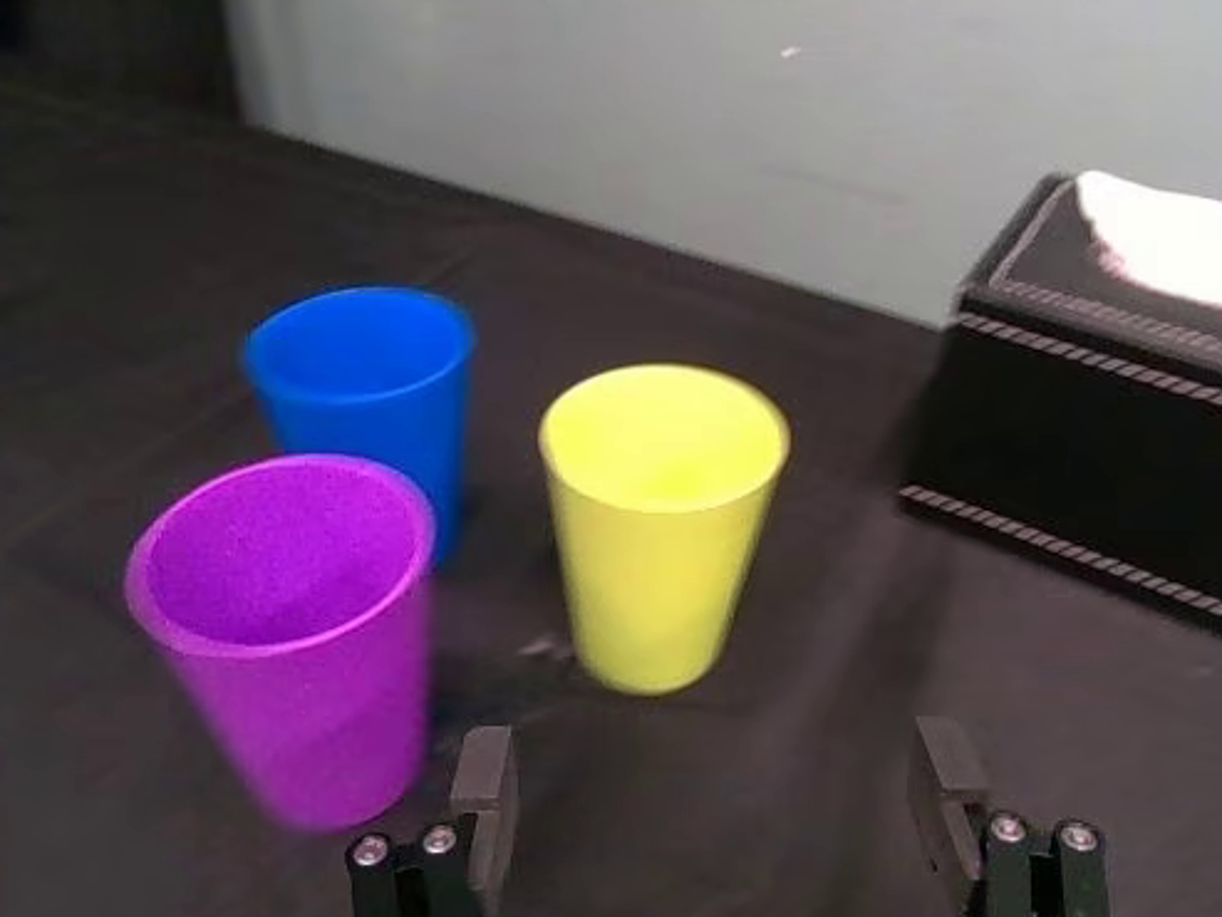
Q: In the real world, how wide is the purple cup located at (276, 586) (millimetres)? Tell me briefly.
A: From the image, the width of the purple cup located at (276, 586) is estimated at 59mm.
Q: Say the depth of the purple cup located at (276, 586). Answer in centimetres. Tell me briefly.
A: Looking through the camera, the purple cup located at (276, 586) is about 25.8cm away.
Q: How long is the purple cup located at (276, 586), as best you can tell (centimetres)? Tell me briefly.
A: End to end, the purple cup located at (276, 586) spans about 9.2cm.
